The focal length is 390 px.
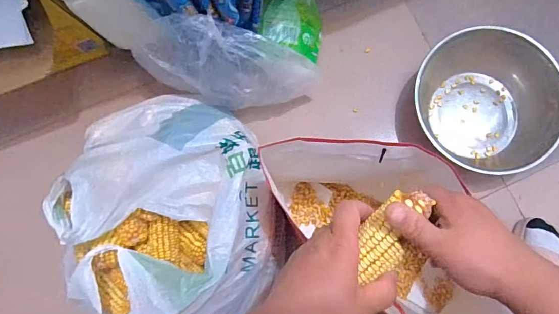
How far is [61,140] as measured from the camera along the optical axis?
35.83 inches

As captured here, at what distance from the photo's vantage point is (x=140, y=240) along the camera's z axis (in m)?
0.685

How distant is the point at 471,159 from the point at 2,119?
37.13 inches

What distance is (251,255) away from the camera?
0.622 metres

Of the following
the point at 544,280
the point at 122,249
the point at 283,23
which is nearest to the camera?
the point at 544,280

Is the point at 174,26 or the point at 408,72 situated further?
the point at 408,72

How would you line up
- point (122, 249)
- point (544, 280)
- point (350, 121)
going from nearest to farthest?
1. point (544, 280)
2. point (122, 249)
3. point (350, 121)

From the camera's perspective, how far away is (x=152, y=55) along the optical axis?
0.669 m

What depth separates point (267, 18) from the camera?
72.8cm

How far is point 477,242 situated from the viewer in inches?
11.04

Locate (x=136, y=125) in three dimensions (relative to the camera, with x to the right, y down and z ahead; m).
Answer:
(-0.229, -0.053, 0.699)

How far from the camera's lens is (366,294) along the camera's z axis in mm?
312

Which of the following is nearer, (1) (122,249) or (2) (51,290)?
(1) (122,249)

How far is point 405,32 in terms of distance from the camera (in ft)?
2.653

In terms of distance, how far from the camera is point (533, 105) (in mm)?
662

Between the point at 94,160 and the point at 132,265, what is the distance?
0.561ft

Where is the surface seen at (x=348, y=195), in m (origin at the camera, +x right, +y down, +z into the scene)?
(0.134, 0.073, 0.730)

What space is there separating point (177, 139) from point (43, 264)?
477 millimetres

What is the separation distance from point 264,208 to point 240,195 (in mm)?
51

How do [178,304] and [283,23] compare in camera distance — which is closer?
[178,304]

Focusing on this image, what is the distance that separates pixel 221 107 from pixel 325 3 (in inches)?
12.85

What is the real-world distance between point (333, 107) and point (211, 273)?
407mm

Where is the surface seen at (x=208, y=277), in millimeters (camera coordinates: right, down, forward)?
(-96, 172, 587)
